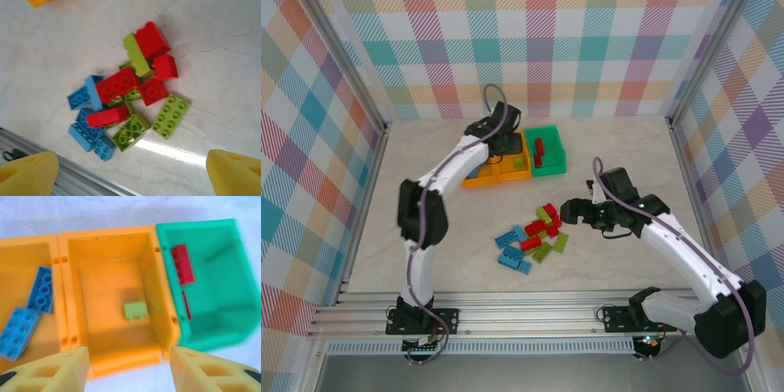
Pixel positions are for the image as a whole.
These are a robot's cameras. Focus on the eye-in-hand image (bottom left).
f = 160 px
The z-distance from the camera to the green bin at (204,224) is two hundred seventeen millimetres.
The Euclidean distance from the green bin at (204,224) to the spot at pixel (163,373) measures two hundred twenty-five millimetres.
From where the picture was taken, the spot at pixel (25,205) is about two hundred sixty-eight millimetres away.
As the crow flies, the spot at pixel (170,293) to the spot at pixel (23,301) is two hundred twelve millimetres.
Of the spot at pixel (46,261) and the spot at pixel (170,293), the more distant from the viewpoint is the spot at pixel (46,261).
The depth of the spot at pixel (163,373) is two hundred forty-seven millimetres.
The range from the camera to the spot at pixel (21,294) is two hundred thirty-six millimetres.
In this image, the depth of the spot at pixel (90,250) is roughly two hundred twenty millimetres.
